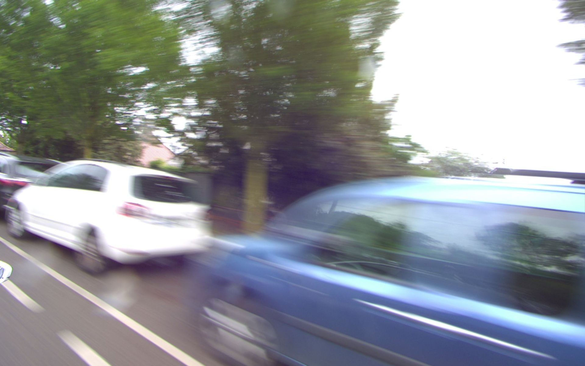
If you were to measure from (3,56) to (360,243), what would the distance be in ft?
43.9

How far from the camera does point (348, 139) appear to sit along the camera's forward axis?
758 centimetres

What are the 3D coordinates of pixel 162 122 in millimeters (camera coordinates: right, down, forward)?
(-5313, -2657, 12161)

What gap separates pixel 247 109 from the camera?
6348 millimetres

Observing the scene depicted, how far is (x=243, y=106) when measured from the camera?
5749 millimetres

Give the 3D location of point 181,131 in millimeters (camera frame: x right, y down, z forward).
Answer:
(-4536, -2304, 12126)

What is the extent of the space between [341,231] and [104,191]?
342 centimetres

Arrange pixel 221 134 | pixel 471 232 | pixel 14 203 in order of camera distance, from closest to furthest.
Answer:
pixel 471 232, pixel 14 203, pixel 221 134

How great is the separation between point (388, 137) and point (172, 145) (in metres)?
8.20

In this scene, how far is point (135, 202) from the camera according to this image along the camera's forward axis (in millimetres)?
4230

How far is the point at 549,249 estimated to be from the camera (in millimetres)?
1585

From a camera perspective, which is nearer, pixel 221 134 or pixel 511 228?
pixel 511 228

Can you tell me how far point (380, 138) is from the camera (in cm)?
1016

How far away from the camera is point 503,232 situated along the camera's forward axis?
67.6 inches

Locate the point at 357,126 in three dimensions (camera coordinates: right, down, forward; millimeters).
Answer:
(1639, -1591, 7731)

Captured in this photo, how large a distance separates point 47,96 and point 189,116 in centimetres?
532

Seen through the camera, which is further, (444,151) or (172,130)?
(444,151)

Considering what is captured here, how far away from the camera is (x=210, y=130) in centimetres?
884

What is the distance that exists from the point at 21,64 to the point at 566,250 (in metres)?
14.3

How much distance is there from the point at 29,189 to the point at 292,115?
199 inches

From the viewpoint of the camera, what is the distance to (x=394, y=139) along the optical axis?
9364 mm

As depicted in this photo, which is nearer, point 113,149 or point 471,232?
point 471,232

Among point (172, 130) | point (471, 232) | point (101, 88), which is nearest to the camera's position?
point (471, 232)
